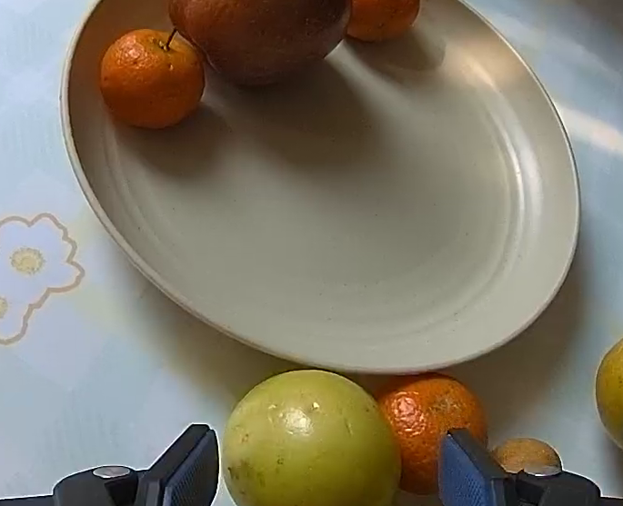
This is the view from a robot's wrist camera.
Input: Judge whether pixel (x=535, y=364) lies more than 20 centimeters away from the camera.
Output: yes
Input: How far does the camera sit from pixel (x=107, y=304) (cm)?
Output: around 20.1 centimeters
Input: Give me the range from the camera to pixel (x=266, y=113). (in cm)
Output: around 25.0 centimeters
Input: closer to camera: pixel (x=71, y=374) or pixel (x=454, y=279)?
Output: pixel (x=71, y=374)
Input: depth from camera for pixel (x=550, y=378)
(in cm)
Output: around 24.2 centimeters
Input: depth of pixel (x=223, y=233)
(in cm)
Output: around 22.1 centimeters
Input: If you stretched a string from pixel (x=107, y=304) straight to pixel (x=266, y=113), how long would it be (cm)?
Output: around 9.5 centimeters
